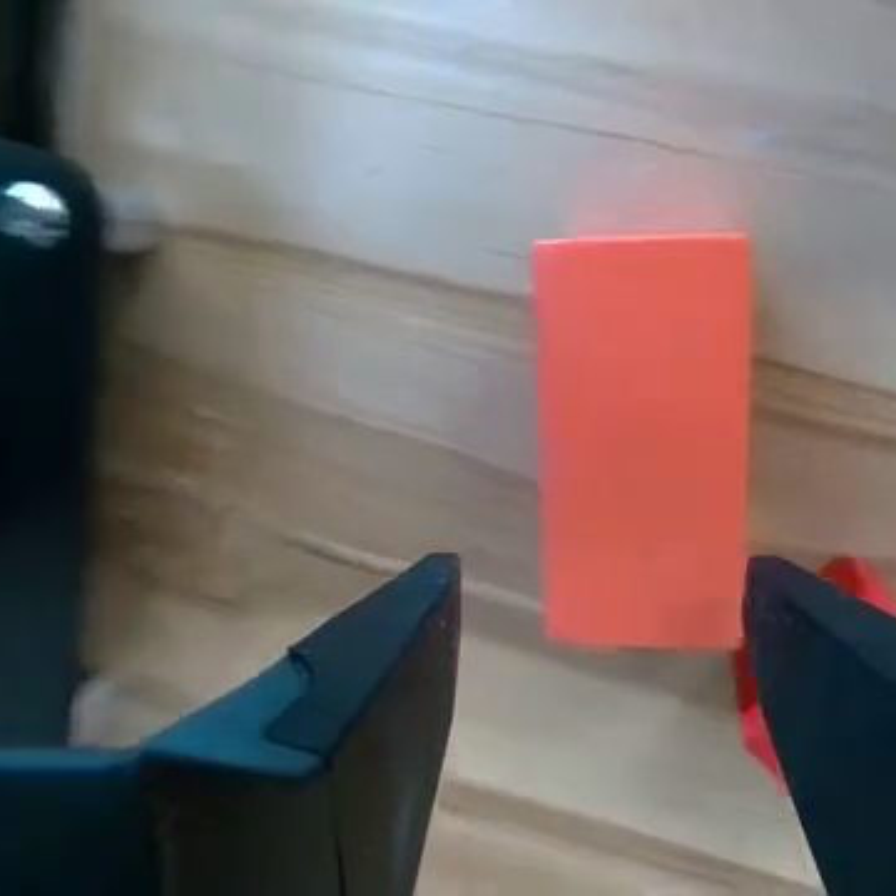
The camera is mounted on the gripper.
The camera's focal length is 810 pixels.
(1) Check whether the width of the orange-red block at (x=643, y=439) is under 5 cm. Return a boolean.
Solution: True
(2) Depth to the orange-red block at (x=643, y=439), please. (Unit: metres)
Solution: Roughly 0.109 m from the viewpoint.
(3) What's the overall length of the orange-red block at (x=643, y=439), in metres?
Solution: Maybe 0.057 m.
